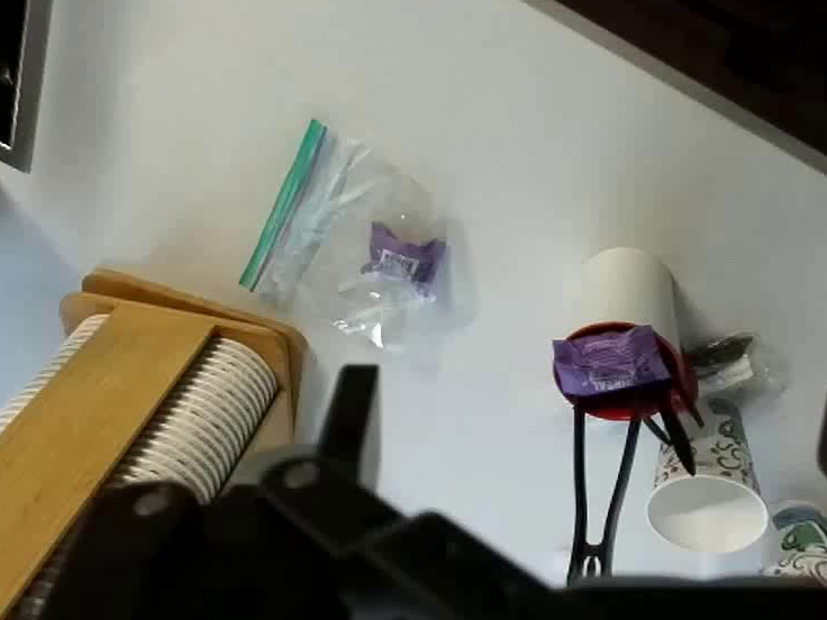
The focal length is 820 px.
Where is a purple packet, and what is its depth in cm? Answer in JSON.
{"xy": [609, 361], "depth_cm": 54.8}
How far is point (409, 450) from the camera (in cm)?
82.1
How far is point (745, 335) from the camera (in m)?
0.646
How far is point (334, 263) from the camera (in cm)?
69.9
